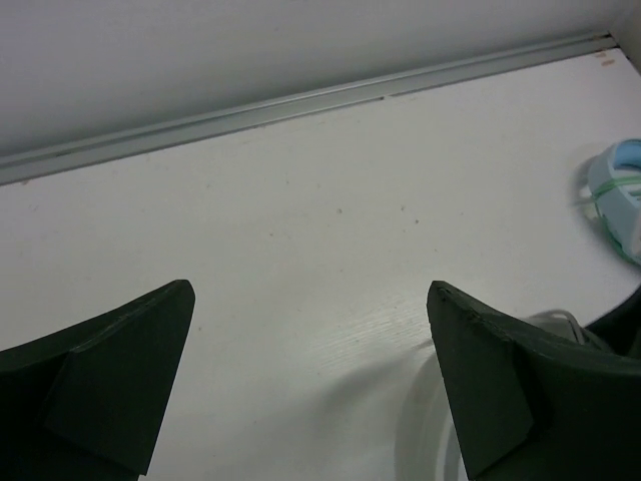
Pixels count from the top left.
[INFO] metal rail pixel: [300, 100]
